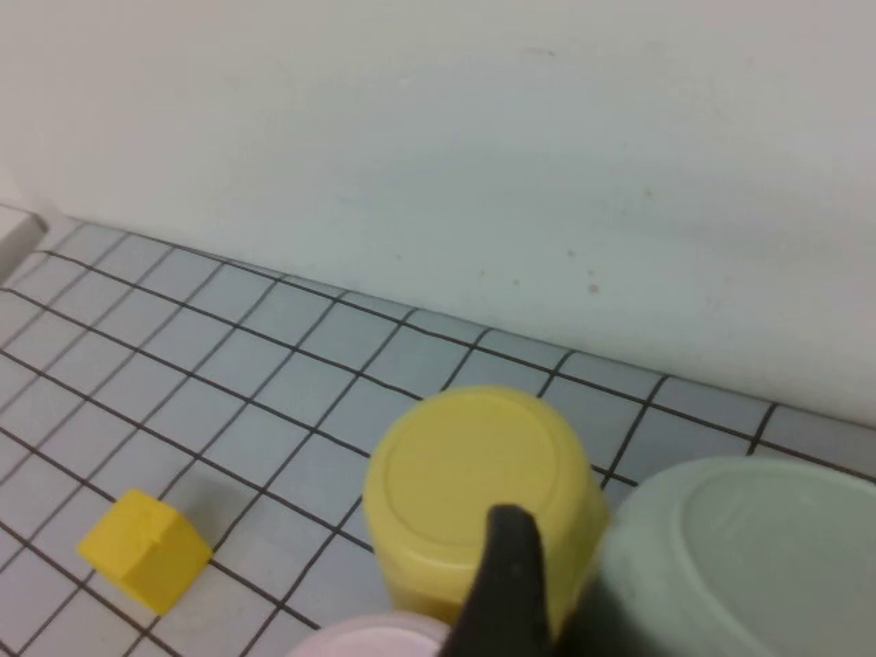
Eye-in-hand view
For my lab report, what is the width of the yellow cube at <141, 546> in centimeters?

4.7 cm.

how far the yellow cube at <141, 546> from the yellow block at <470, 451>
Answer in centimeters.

19.7 cm.

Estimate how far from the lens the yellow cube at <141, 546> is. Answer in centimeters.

34.9 cm.

